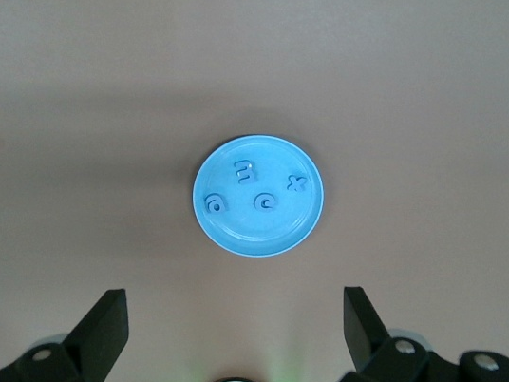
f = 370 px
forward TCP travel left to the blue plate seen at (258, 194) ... 16.1in
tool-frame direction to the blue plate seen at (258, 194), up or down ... down
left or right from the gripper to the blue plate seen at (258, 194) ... right
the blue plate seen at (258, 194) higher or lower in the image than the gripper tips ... higher
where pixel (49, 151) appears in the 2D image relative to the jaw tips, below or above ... above
